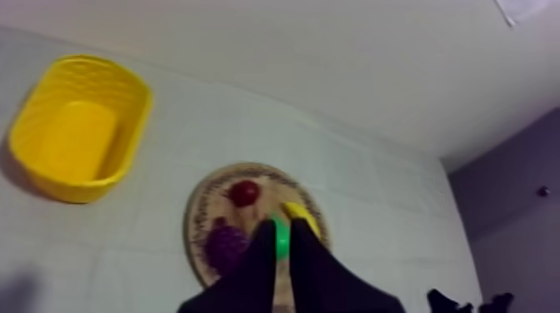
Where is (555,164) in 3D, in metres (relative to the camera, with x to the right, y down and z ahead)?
(1.499, 0.029, 1.274)

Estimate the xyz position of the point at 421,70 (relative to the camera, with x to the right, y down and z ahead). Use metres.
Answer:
(0.403, -0.253, 0.832)

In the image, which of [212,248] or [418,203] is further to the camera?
[418,203]

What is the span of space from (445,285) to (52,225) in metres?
1.097

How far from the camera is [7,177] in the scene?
0.385 m

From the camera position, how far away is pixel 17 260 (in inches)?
13.54

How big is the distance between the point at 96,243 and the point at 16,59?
41.8 cm

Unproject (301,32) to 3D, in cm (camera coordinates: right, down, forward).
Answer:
(4.8, -28.4, 68.6)

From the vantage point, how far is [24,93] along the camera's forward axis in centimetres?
45.8

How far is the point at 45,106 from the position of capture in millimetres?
417

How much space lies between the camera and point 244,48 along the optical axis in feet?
2.298

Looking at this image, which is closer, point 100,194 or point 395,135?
point 100,194

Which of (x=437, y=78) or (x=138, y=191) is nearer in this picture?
(x=138, y=191)

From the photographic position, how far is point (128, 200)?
1.669 ft

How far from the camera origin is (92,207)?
1.516 ft

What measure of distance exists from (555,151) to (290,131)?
1.549m

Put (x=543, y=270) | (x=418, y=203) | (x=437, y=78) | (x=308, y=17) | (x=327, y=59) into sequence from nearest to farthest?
(x=308, y=17)
(x=327, y=59)
(x=437, y=78)
(x=418, y=203)
(x=543, y=270)

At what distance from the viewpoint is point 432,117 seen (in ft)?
3.404

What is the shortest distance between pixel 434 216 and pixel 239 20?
94.7cm

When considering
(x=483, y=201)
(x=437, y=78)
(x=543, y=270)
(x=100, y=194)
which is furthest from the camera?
(x=483, y=201)

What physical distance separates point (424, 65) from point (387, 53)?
13.9 centimetres

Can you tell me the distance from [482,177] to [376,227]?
127.0 cm

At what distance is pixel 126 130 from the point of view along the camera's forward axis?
0.526m
